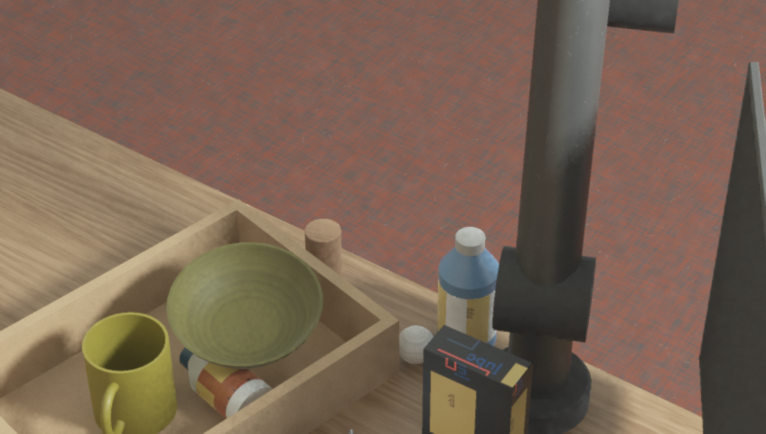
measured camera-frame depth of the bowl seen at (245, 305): 5.5 feet
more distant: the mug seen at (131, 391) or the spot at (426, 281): the spot at (426, 281)
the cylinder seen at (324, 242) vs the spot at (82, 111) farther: the spot at (82, 111)
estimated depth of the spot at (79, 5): 11.8 feet
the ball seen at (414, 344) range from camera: 5.5 feet
